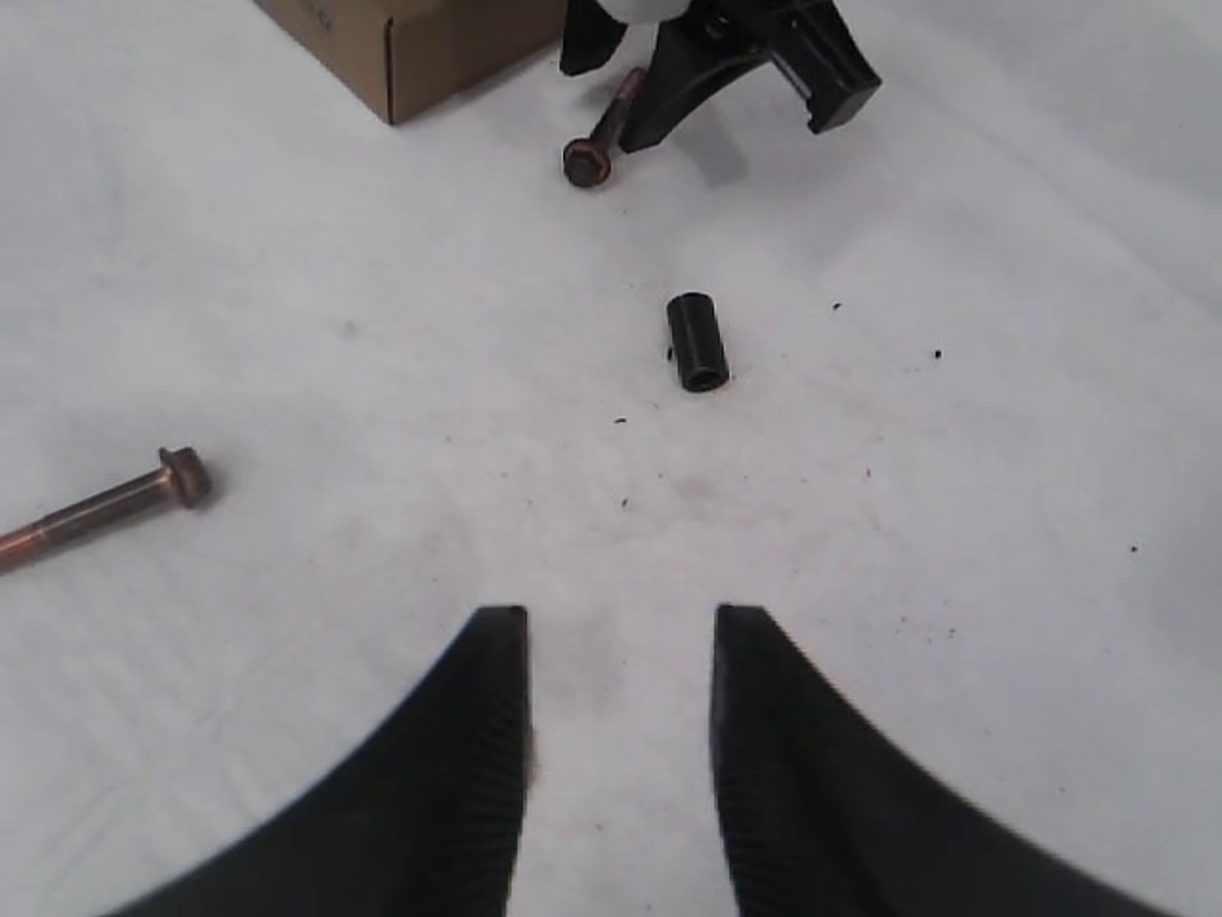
The span of the sleeve from edge to edge is 0.8 inches.
The estimated length of the sleeve is 1.4 inches.
The range from the camera to the sleeve is 13.3 inches.
